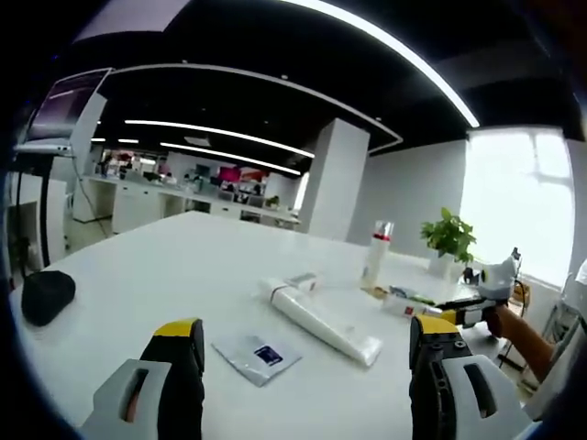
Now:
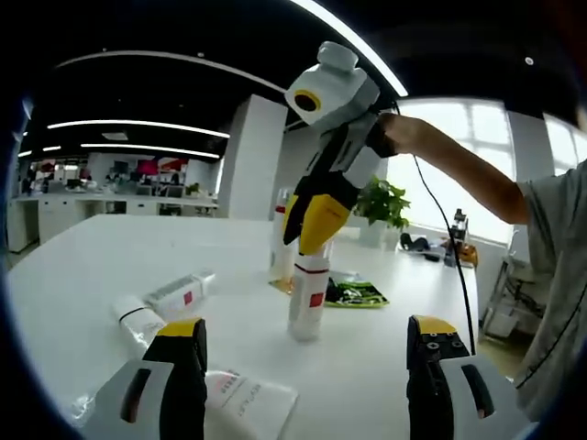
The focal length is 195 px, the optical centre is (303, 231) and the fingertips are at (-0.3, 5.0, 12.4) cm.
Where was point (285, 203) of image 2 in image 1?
[383, 232]
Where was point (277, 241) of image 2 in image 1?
[373, 260]
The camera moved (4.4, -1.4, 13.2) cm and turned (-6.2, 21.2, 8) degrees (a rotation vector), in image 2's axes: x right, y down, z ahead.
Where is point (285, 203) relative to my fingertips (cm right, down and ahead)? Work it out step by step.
Match in image 1: (383, 232)
Lens distortion: too large to triangulate
Depth by eye ≈ 36.0 cm
Right of the camera = (x − centre x) × depth / focal length = (285 − 303) × 36.0 / 195 = -3.3 cm
Down from the camera = (y − centre y) × depth / focal length = (203 − 231) × 36.0 / 195 = -5.2 cm
From the fingertips = (right, down, depth) − fingertips = (-3.3, -5.2, 36.0) − (-0.3, 5.0, 12.4) = (-3.0, -10.2, 23.6) cm
Between the fingers? no
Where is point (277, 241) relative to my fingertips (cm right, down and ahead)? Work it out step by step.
Match in image 1: (373, 260)
Lens distortion: too large to triangulate
Depth by eye ≈ 35.7 cm
Right of the camera = (x − centre x) × depth / focal length = (277 − 303) × 35.7 / 195 = -4.8 cm
Down from the camera = (y − centre y) × depth / focal length = (241 − 231) × 35.7 / 195 = 1.8 cm
From the fingertips = (right, down, depth) − fingertips = (-4.8, 1.8, 35.7) − (-0.3, 5.0, 12.4) = (-4.5, -3.2, 23.3) cm
Between the fingers? no
